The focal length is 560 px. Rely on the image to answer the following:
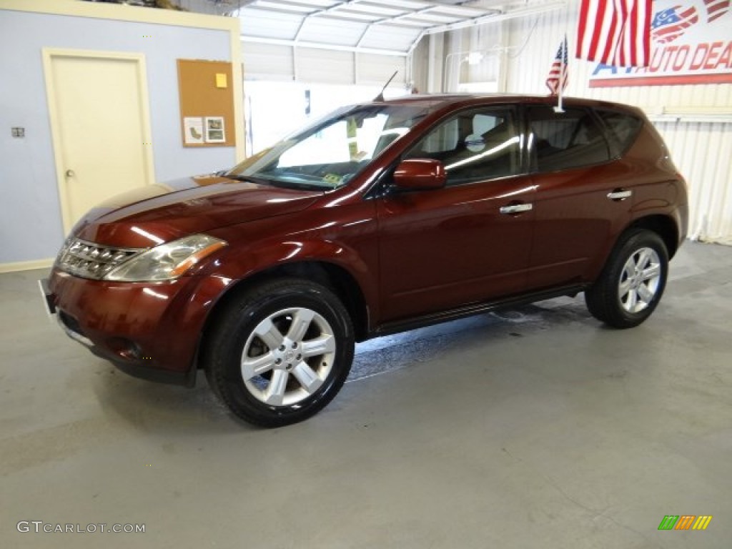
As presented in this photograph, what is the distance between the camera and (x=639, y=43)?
6398 millimetres

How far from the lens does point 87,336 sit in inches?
95.2

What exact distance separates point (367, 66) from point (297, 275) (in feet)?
32.3

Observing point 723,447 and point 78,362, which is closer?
point 723,447

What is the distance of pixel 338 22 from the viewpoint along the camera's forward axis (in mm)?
10117

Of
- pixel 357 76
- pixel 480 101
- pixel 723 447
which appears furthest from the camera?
pixel 357 76

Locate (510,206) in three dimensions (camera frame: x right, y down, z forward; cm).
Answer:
(80, -37, 311)

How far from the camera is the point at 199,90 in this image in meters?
6.00

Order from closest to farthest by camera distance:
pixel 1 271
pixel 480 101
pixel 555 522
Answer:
1. pixel 555 522
2. pixel 480 101
3. pixel 1 271

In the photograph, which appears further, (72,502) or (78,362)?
(78,362)

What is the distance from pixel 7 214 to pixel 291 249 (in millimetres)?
4244

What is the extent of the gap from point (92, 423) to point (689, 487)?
8.62 ft

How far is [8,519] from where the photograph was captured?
2027 mm

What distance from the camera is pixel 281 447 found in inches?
98.3

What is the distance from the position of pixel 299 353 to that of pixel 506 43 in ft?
31.5

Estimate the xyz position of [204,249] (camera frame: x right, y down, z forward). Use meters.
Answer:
(-0.67, -0.10, 2.34)

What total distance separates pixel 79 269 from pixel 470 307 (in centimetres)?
200

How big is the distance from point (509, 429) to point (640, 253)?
1.89 m

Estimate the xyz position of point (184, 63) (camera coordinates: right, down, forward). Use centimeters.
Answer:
(-190, -220, 586)

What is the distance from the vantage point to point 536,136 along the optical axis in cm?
329

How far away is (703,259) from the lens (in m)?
6.39

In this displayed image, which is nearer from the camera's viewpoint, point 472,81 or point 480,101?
point 480,101

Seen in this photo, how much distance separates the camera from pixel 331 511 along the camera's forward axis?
6.88 ft
